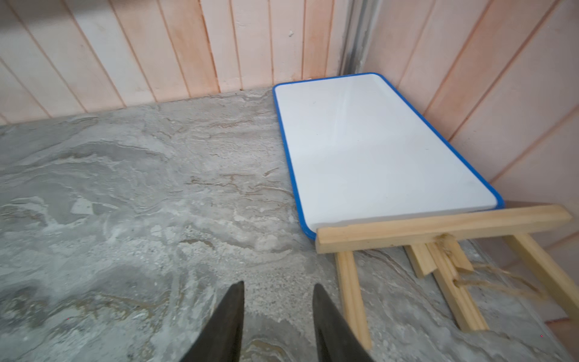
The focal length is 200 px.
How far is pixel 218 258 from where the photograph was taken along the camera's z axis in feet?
0.671

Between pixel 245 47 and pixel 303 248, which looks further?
pixel 245 47

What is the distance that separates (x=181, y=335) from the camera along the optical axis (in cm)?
16.7

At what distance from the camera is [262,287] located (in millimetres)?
187

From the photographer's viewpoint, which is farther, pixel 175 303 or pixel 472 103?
pixel 472 103

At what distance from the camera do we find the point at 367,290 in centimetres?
18.2

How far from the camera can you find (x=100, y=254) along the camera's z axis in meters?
0.212

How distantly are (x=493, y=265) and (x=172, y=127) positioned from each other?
43.9 cm

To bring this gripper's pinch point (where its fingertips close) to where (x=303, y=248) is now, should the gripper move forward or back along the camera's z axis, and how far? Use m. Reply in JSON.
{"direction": "forward", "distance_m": 0.113}

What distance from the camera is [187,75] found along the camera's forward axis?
0.401m

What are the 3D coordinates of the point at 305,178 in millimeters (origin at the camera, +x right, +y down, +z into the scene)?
(32, 0, 245)

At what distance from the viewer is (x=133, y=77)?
1.273 ft

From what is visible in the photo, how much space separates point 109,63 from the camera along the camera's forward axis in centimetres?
36.9

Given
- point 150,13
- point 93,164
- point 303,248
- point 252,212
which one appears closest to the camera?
point 303,248

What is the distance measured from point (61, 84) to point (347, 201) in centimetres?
54.0

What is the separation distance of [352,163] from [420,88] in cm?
17.0

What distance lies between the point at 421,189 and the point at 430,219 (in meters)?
0.051

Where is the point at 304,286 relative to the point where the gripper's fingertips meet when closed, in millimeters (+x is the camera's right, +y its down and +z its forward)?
(23, 42, 91)

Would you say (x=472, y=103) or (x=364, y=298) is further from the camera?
(x=472, y=103)

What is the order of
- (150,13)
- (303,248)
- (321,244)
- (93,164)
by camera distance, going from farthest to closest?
(150,13), (93,164), (303,248), (321,244)

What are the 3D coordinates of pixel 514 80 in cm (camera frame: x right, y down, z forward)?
(23.1, -9.0, 19.8)

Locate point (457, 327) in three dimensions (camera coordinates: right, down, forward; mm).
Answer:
(146, 113, 164)

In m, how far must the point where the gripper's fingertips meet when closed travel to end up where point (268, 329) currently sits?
0.098

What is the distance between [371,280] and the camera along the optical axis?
0.615ft

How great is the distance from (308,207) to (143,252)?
6.99 inches

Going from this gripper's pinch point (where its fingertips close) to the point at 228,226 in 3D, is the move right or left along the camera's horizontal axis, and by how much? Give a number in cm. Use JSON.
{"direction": "left", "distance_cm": 5.6}

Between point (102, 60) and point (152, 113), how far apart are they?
0.125 metres
